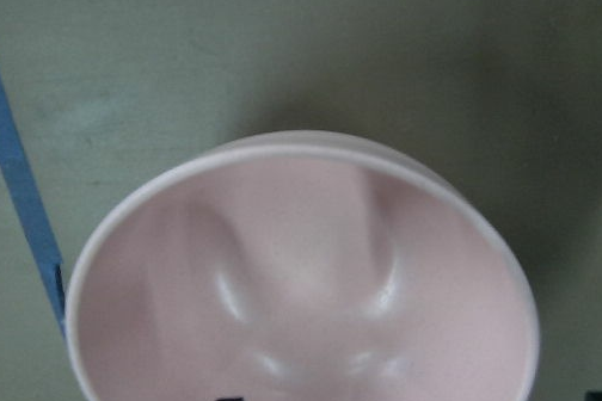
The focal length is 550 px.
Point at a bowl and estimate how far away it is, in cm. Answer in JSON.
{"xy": [300, 272], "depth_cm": 19.3}
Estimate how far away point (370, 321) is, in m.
0.197
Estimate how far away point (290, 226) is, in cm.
18.4
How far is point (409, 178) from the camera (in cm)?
11.9
